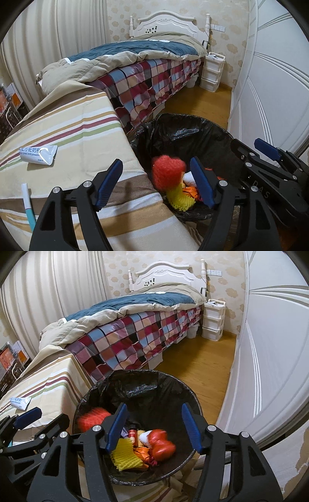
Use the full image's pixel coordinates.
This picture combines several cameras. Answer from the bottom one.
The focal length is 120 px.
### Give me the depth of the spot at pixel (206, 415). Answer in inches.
30.1 inches.

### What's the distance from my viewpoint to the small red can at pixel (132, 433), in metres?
0.288 metres.

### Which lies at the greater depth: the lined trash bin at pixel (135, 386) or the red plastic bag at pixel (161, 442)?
The lined trash bin.

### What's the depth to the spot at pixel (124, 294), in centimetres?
211.0 centimetres.

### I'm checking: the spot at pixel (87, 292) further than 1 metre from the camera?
Yes.

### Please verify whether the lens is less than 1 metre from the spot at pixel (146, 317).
Yes.

